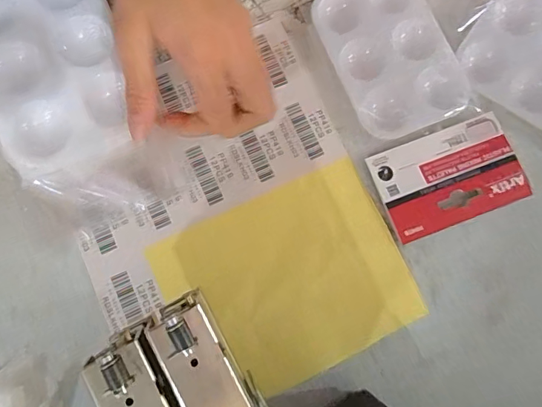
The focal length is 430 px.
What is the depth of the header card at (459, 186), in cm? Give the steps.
Endpoints: (381, 203), (514, 152)
Actual size ≈ 10.1 cm
Size in pixels = √((514 - 381)² + (203 - 152)²) = 142 px
Distance = focal length × actual size / size in pixels = 430 × 10.1 / 142 = 30.6 cm
